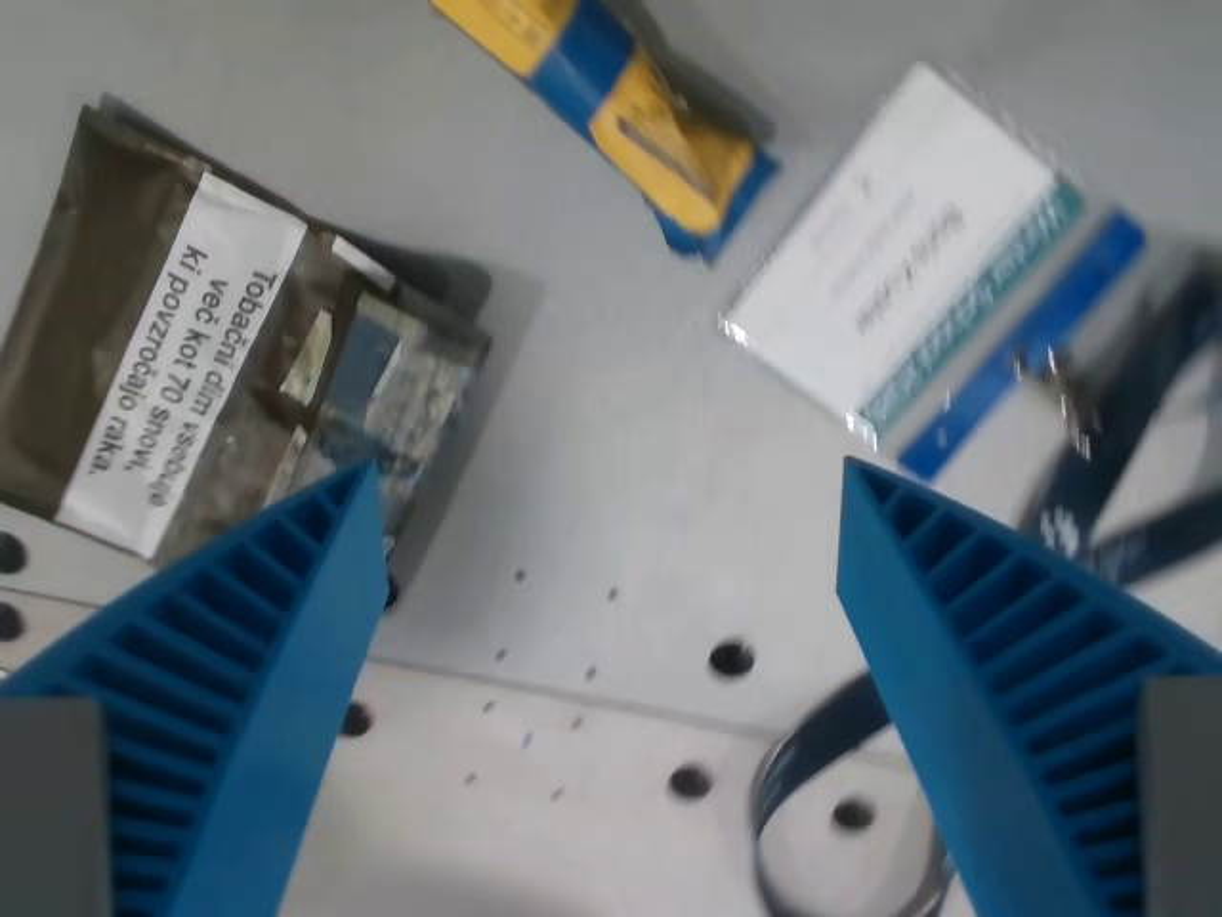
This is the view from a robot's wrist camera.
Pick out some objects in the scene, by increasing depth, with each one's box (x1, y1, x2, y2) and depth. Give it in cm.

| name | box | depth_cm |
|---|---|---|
| yellow snack bar | [433, 0, 777, 260] | 34.6 |
| brown tobacco pouch | [0, 109, 369, 560] | 38.9 |
| dark blue lanyard | [1016, 269, 1222, 585] | 41.8 |

